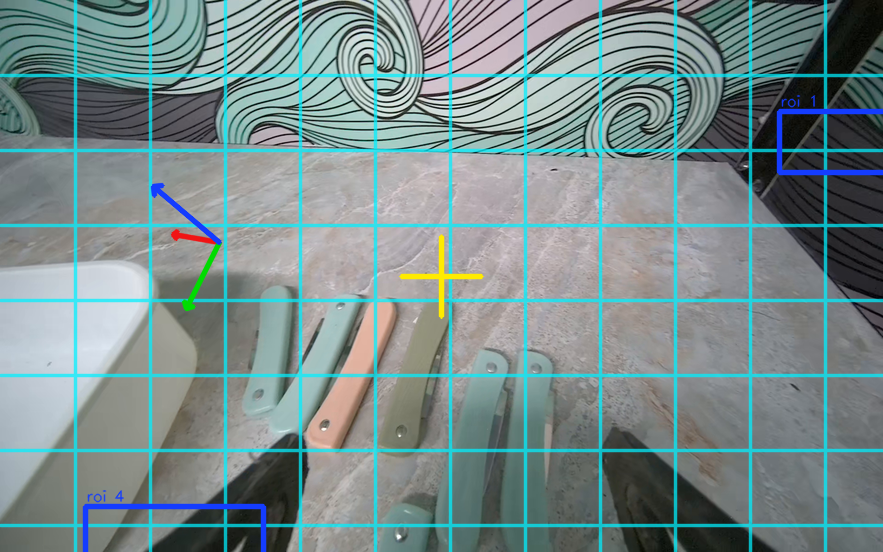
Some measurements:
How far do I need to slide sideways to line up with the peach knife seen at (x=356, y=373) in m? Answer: 0.058 left
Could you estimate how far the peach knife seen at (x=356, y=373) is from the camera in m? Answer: 0.192
